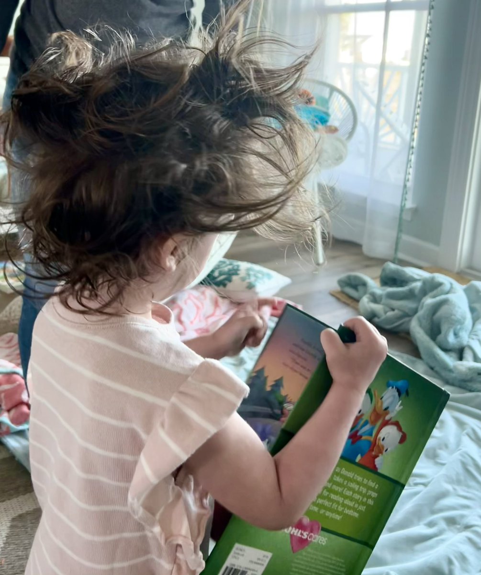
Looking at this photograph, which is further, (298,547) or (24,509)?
(24,509)

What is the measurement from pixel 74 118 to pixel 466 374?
1157 mm

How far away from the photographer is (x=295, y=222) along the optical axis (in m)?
0.68

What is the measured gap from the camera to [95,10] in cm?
94

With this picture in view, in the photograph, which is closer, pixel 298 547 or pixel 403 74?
pixel 298 547

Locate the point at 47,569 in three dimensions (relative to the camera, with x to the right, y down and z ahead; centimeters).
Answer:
(-20, 29, 63)

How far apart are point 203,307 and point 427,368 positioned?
628 mm

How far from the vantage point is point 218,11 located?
1.07 meters

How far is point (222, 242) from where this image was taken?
1.74 m

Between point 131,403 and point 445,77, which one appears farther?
point 445,77

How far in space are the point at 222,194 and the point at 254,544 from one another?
1.32ft

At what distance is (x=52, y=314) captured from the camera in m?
0.62

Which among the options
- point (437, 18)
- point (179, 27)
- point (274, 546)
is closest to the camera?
point (274, 546)

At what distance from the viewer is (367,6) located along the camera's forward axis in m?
2.30

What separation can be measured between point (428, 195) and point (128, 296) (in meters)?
1.92

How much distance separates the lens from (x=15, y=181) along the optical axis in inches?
29.8

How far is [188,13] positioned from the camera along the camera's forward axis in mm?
1068

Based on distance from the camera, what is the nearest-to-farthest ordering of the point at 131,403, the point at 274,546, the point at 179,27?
1. the point at 131,403
2. the point at 274,546
3. the point at 179,27

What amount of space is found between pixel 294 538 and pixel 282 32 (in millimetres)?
2300

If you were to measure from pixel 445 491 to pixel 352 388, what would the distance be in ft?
2.07

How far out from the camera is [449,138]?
7.07 feet

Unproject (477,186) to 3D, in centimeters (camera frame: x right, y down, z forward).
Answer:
(83, -35, 212)

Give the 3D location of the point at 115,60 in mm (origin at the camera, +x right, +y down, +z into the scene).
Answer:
(-127, -231, 620)
